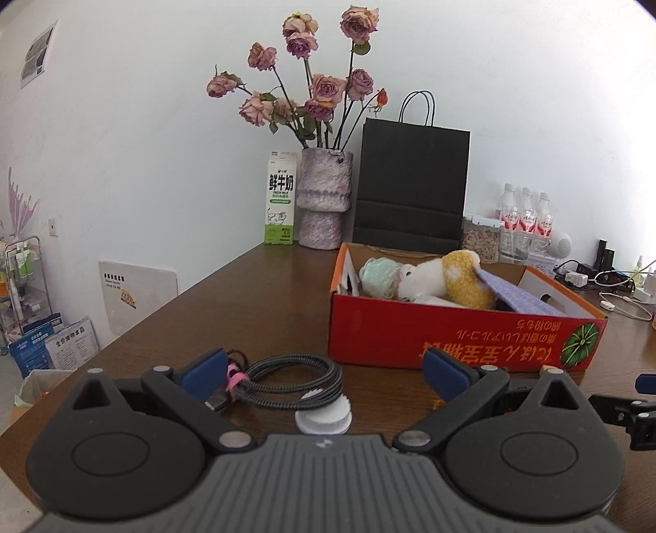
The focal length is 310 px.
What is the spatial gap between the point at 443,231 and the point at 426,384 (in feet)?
1.624

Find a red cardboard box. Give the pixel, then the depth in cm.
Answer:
(410,332), 26.3 cm

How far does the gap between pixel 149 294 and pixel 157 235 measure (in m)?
0.227

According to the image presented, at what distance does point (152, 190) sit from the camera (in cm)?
87.3

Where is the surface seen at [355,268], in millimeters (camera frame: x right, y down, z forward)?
(47, -9, 485)

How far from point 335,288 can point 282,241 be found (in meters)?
0.513

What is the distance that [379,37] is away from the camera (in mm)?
647

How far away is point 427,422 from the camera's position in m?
0.066

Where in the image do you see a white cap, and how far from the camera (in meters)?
(324, 416), 0.195 meters

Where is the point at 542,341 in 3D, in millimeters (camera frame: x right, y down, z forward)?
(222, 69, 252)

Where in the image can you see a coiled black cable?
(287, 381)

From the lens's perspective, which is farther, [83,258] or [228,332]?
[83,258]

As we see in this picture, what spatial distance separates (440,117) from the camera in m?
0.693

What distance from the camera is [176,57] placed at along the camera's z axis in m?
0.730

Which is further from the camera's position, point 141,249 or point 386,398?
point 141,249

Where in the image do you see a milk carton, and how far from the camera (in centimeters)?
(281,205), 73.2 centimeters

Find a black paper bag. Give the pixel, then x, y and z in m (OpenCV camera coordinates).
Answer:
(410, 189), at (0.193, -0.194, 0.662)

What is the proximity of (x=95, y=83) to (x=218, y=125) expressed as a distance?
0.693 metres

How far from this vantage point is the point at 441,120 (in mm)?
695

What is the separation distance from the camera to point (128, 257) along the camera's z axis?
0.960 meters

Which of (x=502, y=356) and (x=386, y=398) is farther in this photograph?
(x=502, y=356)

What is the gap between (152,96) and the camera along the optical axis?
779 mm
